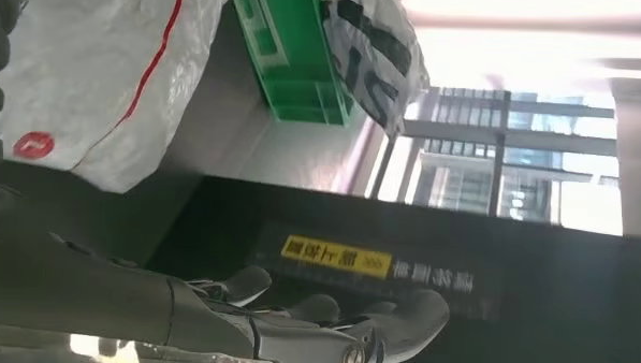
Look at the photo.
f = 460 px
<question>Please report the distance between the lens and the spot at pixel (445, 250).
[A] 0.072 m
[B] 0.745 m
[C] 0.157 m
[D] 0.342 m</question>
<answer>[D]</answer>
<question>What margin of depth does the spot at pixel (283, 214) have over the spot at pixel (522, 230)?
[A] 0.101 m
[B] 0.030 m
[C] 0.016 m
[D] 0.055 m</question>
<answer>[D]</answer>
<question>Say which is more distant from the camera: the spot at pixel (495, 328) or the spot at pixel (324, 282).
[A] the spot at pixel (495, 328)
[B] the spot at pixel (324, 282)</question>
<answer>[B]</answer>
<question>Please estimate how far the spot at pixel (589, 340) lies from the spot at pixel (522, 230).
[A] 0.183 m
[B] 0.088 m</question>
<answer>[B]</answer>
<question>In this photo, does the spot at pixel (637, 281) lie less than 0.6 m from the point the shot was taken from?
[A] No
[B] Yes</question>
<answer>[B]</answer>
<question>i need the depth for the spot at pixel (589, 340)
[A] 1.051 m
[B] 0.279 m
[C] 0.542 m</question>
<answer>[B]</answer>
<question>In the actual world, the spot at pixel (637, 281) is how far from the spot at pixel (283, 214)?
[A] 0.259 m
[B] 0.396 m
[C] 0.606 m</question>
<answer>[A]</answer>
